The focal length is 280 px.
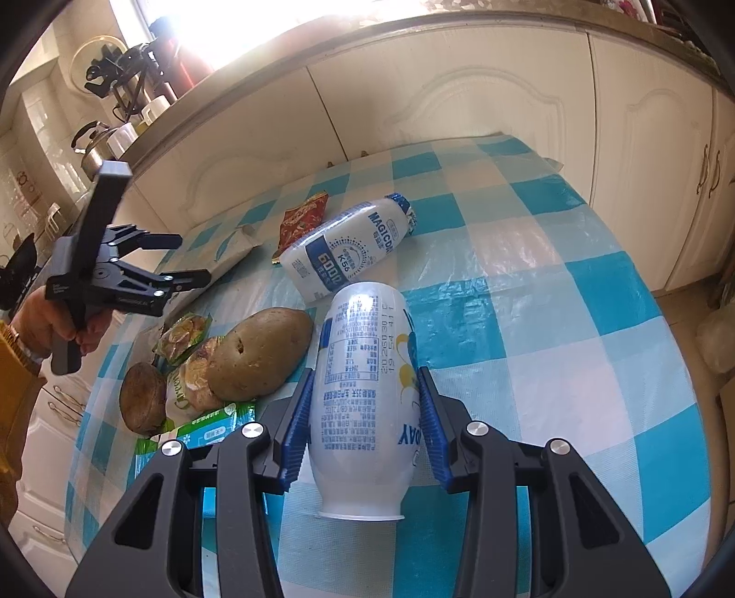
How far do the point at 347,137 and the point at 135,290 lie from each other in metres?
0.323

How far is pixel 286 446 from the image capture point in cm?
7.1

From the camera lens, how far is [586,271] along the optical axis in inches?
5.42

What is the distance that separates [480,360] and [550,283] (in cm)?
6.8

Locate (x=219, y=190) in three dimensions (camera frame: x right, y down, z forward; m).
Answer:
(-0.257, -0.196, 0.408)

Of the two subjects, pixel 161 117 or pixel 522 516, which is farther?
pixel 161 117

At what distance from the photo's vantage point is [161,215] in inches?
17.20

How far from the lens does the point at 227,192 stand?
1.348 feet

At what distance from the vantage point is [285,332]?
161 millimetres

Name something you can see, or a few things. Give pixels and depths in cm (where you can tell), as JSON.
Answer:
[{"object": "red snack wrapper", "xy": [302, 216], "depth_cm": 25.3}, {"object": "large potato", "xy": [262, 354], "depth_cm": 15.2}, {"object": "white plastic bottle", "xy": [363, 390], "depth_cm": 9.1}, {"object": "kettle", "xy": [94, 142]}]

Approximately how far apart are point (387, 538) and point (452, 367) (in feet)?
0.286

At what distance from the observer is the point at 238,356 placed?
0.497 ft

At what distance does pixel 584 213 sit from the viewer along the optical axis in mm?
167

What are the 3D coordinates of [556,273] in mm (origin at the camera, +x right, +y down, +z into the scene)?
(115, -20, 146)

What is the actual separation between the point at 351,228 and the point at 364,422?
122 mm

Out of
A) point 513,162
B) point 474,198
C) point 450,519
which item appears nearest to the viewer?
point 450,519

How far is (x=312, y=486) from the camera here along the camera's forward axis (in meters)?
0.113

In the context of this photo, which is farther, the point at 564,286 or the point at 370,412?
the point at 564,286
